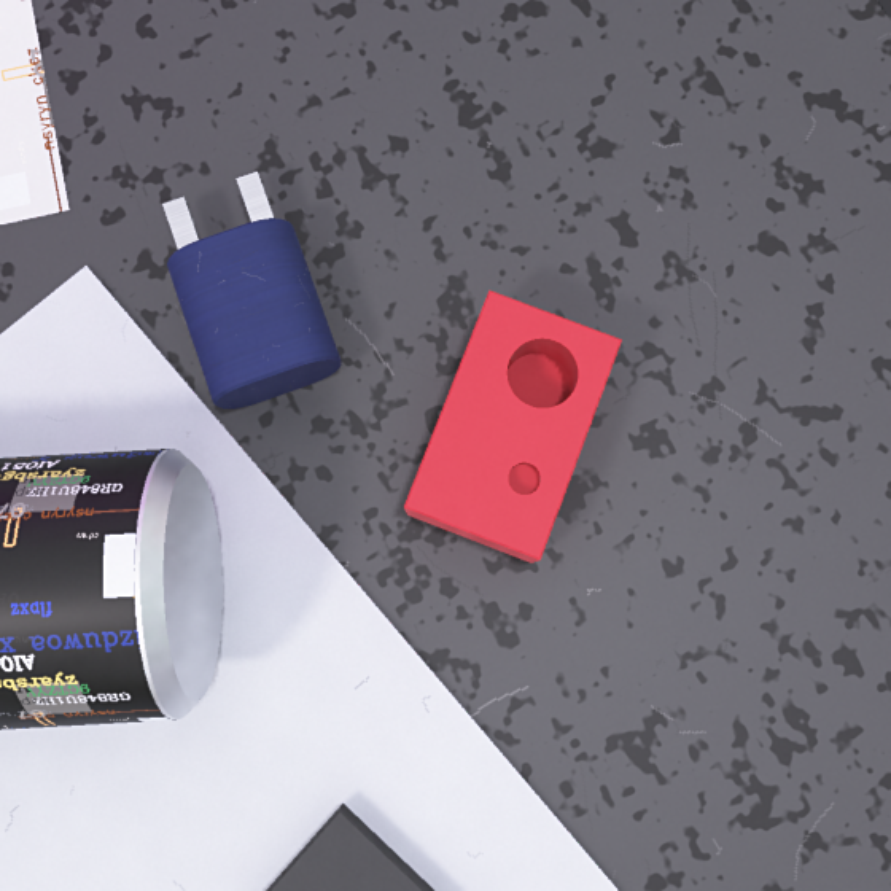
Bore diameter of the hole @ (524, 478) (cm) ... 0.8
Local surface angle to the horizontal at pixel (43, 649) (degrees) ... 24
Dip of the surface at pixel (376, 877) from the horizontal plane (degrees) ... 0
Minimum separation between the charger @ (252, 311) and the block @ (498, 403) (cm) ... 3.2
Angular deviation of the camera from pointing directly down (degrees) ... 8
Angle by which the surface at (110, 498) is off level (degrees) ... 35
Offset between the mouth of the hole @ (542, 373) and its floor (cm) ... 1.7
